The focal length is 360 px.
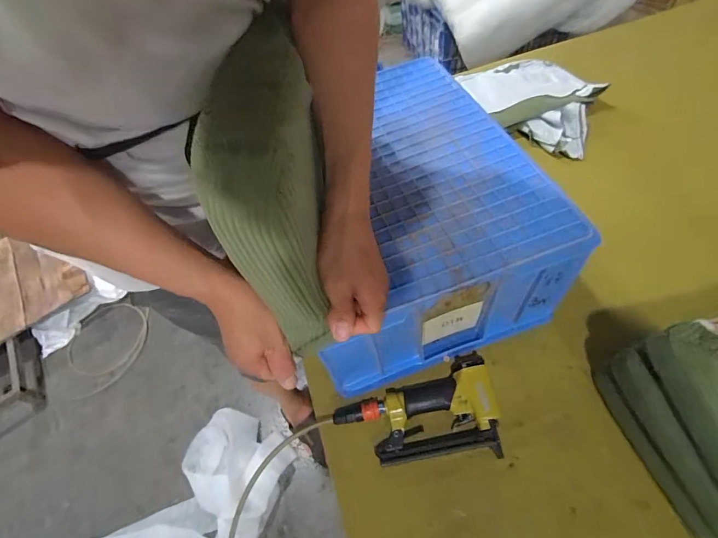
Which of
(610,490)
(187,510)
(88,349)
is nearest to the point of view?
(610,490)

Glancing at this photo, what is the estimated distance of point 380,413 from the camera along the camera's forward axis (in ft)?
1.897

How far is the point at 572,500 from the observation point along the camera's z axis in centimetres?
49.7

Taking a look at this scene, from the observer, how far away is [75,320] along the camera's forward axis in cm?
137.2

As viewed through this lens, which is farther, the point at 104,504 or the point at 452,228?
the point at 104,504

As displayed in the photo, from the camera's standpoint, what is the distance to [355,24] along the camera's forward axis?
334 millimetres

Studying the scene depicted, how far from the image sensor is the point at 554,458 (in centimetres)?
52.7

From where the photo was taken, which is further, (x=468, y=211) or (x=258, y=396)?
(x=258, y=396)

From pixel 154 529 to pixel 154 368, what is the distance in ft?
1.568

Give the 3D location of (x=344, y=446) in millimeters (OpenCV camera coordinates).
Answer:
(-23, 285, 580)

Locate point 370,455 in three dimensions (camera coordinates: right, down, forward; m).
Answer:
(0.018, 0.292, 0.567)

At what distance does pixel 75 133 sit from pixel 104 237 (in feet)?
0.289

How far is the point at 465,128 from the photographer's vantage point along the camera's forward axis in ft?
1.982

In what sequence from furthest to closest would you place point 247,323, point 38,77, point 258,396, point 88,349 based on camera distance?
1. point 88,349
2. point 258,396
3. point 247,323
4. point 38,77

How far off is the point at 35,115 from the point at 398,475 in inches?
23.60

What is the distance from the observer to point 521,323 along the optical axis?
0.614 metres

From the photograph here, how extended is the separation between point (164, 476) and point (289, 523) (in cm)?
39.4

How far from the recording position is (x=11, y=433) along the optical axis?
1.139 metres

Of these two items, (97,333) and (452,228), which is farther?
(97,333)

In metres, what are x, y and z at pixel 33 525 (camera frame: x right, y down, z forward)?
(-0.890, 0.701, 0.990)

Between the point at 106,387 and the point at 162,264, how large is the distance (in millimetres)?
1190

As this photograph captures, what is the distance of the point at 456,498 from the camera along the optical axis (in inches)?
20.87

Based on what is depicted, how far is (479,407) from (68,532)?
45.87 inches
